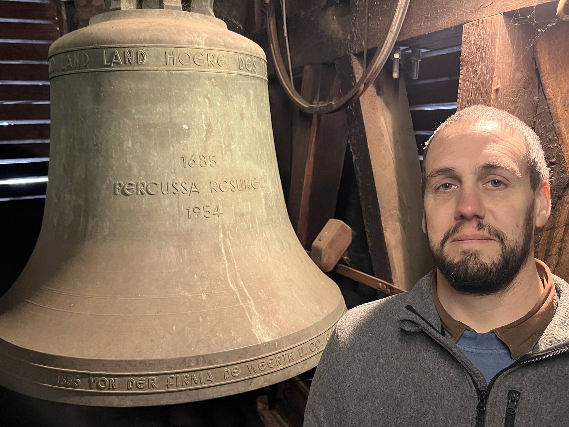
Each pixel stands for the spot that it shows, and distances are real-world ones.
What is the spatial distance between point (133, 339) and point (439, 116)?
153cm

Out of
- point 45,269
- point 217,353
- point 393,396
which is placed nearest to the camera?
point 393,396

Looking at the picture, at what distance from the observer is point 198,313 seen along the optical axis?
3.78ft

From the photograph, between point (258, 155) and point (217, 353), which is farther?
point (258, 155)

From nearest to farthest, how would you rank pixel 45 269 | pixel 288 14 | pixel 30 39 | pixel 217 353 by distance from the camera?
pixel 217 353, pixel 45 269, pixel 288 14, pixel 30 39

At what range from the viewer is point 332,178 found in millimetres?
2393

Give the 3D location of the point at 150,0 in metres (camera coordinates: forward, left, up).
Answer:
(1.33, 0.34, 0.53)

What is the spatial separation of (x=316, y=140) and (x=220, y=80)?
3.54 ft

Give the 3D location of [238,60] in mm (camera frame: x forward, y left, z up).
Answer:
(1291, 111, 369)

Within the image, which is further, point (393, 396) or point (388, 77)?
point (388, 77)

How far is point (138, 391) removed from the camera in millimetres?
1067

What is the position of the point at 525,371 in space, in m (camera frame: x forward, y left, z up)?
(0.83, -0.37, -0.24)

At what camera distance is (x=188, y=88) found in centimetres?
122

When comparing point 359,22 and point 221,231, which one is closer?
point 221,231

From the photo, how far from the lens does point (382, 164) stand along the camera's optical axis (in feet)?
6.34

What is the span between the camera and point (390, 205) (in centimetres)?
193

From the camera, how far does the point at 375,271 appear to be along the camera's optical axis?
203 cm

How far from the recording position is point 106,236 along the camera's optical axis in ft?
4.03

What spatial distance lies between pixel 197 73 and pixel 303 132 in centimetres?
121

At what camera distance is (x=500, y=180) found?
87cm

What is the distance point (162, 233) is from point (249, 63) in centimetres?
47

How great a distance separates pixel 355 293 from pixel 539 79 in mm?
1329

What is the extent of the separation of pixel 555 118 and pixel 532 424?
78 cm
